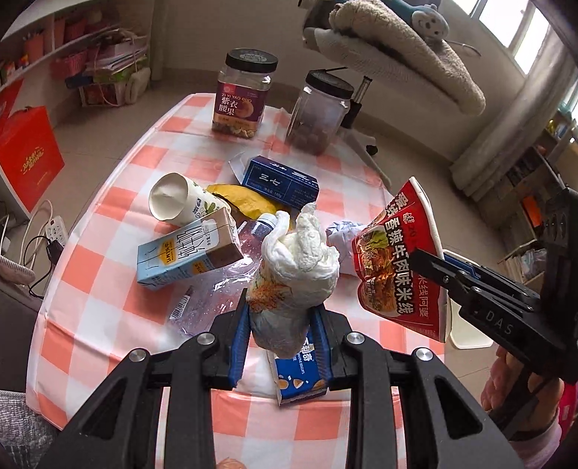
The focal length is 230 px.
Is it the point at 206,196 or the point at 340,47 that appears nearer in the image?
the point at 206,196

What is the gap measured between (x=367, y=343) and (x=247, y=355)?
19.4 cm

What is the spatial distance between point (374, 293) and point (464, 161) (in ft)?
4.98

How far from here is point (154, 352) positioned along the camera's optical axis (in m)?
0.19

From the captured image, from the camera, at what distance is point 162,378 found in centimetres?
6.1

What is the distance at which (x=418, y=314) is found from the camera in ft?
0.57

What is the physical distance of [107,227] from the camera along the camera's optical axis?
249mm

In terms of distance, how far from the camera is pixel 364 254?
0.21 metres

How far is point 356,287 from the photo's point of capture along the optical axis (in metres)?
0.32

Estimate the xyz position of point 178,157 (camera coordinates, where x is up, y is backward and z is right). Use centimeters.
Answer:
(13.6, -35.5, -19.2)

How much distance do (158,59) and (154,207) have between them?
1221 millimetres

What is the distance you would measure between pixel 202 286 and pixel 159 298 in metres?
0.07

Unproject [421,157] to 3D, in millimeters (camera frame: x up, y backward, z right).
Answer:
(529, -1323, 912)

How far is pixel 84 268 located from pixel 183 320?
169 millimetres

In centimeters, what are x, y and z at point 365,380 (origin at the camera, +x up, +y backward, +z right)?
(-4.4, -5.8, 2.4)

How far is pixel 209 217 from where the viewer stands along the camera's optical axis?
226 millimetres

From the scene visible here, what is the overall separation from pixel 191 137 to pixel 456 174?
61.35 inches

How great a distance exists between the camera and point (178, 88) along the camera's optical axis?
0.99m

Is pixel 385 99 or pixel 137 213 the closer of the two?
pixel 137 213

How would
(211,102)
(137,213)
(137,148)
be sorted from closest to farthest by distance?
(137,213), (137,148), (211,102)

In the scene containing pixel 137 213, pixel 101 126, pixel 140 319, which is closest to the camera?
pixel 140 319

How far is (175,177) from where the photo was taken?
21.6cm
